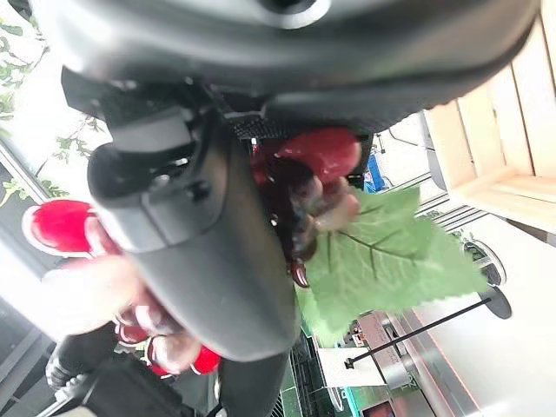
**The spot at <50, 216> is how far from the camera?**
Maybe 12.3 centimetres.

**The spot at <303, 196> is how far from the camera?**
Maybe 8.7 centimetres.

**The spot at <238, 391> is how far from the camera?**
Maybe 15.3 centimetres.

**The spot at <473, 88> is how far from the camera?**
Maybe 5.8 centimetres.

**The spot at <357, 90> is how far from the camera?**
Maybe 5.7 centimetres.

**The spot at <233, 155> is how far from the camera?**
Maybe 6.7 centimetres.

**What's the spatial distance between the spot at <238, 391> and the spot at <473, 88>?**
Best guess: 17.4 centimetres.

